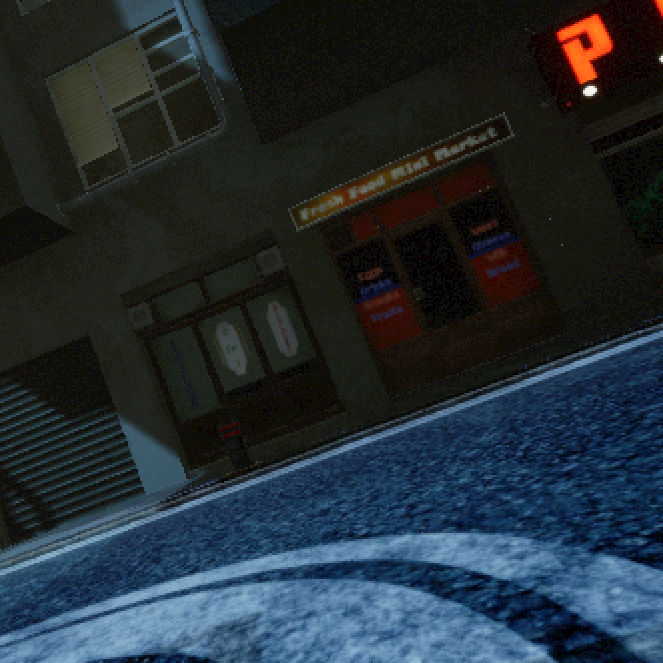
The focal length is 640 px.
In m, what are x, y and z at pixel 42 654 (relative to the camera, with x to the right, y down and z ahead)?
(-1.04, 1.17, 2.11)

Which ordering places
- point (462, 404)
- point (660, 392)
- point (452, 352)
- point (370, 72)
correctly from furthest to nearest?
1. point (452, 352)
2. point (370, 72)
3. point (462, 404)
4. point (660, 392)

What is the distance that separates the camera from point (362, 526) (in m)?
2.45

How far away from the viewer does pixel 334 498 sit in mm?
3294

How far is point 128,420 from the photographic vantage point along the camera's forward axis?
8800mm

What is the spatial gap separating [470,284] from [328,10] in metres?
3.98

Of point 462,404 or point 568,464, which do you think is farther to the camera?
point 462,404

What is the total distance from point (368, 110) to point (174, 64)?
2.94m

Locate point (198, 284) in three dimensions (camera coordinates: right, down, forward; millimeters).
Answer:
(-1998, -677, 9227)

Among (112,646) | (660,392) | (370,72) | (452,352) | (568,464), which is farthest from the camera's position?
(452,352)

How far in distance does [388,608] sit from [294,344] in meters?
7.73

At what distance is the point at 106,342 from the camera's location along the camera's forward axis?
889cm

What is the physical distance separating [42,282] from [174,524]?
583cm

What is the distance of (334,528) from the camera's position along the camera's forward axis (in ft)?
8.47

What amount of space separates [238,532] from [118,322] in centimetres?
634

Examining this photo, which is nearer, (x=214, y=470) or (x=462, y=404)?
(x=462, y=404)

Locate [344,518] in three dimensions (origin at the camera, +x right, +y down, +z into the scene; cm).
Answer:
(3, 79, 271)

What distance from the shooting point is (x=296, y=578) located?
203 cm

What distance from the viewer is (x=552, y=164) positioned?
8.97m

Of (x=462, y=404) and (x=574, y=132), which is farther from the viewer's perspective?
(x=574, y=132)

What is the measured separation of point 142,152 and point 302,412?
14.8 ft

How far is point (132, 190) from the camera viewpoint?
9069 mm

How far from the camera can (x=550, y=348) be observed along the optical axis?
8387 mm
